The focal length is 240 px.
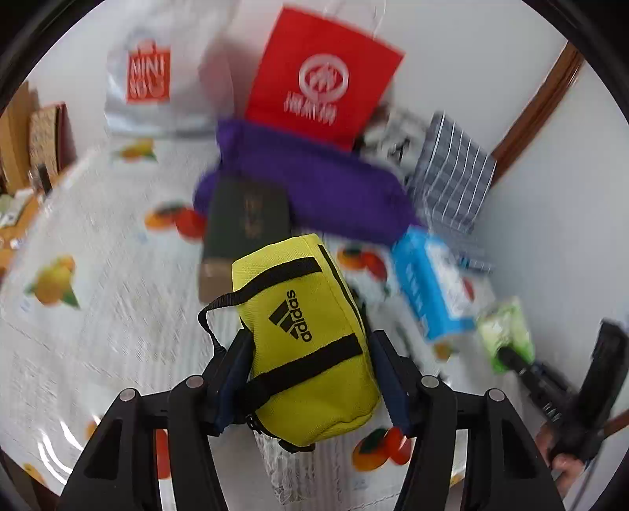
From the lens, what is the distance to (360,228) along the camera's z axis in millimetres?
317

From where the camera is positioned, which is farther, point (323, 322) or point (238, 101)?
point (238, 101)

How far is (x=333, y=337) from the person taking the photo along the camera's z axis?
0.333ft

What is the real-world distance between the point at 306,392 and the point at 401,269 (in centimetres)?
27.8

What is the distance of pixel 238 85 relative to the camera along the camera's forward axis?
0.344m

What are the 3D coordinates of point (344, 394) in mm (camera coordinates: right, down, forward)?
(14, 52, 94)

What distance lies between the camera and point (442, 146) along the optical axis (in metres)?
0.382

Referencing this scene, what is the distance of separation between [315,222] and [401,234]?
13.7cm

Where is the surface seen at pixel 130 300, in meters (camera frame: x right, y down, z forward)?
(-0.169, 0.025, 0.181)

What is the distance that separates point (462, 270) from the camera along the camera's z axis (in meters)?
0.445

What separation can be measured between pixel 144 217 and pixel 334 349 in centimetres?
26.3

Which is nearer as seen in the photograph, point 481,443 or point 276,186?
point 481,443

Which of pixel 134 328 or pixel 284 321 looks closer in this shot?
pixel 284 321

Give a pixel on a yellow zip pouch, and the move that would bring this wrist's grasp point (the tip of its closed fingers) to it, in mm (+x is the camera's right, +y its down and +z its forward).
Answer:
(302,326), offset (-3, -12, -28)

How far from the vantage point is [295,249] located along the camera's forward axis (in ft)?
0.390

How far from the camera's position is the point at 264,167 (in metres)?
0.346

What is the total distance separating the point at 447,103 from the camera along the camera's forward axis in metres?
0.438

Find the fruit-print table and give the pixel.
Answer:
[98,306]

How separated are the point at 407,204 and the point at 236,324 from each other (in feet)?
1.191
